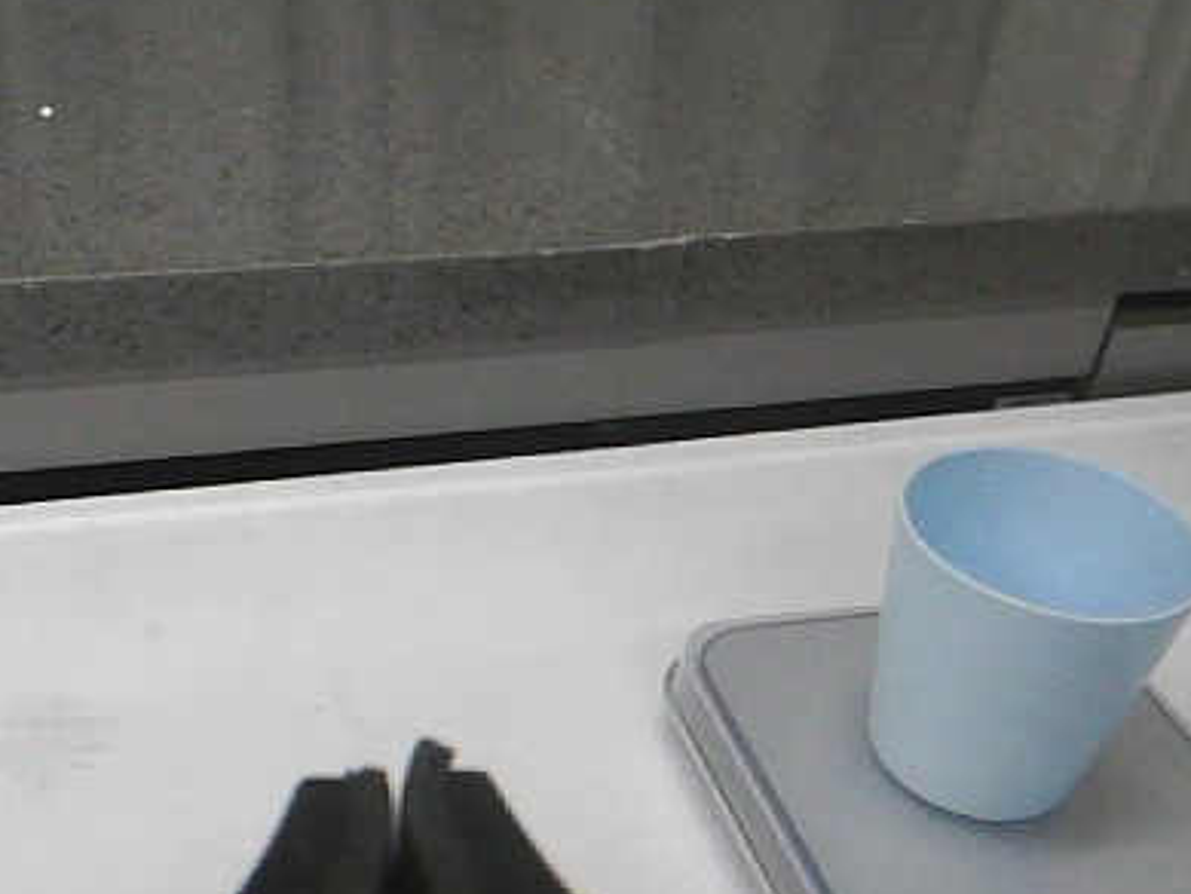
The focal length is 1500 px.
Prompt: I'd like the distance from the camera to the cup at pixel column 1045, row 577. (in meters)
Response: 0.415 meters

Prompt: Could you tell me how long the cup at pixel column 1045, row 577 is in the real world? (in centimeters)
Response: 10.0 centimeters

